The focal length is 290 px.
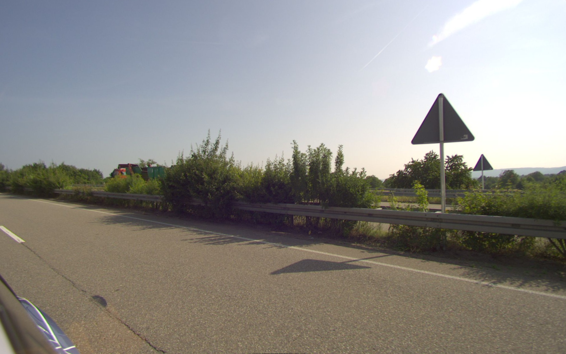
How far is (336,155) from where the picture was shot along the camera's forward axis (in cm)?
772

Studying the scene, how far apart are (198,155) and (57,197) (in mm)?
21829

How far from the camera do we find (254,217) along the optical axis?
9743 mm

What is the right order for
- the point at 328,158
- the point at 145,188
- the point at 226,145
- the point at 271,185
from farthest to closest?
the point at 145,188 > the point at 226,145 > the point at 271,185 > the point at 328,158

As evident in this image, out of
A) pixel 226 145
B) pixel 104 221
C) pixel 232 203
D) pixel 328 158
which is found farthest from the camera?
pixel 226 145

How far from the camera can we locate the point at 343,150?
7.80 meters

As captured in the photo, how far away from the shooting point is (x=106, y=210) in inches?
617

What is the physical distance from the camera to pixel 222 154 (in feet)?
36.5

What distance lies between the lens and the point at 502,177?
19.3ft

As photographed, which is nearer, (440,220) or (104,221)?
(440,220)

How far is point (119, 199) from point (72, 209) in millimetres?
2379

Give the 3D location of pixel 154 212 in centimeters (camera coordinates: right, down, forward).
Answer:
(-592, 169, 1397)

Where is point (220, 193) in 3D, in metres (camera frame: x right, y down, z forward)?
(-2.01, 0.57, 10.07)

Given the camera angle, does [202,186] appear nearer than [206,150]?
Yes

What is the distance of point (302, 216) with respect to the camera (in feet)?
28.0

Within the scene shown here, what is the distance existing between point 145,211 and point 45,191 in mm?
19547

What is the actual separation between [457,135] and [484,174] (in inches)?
617

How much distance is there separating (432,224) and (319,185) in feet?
9.52

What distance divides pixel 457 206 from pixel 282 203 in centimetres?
434

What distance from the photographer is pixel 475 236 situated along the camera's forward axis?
586 cm

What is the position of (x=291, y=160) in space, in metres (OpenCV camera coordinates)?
(0.35, -0.42, 8.38)

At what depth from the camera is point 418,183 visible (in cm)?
637

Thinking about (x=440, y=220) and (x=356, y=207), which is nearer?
(x=440, y=220)
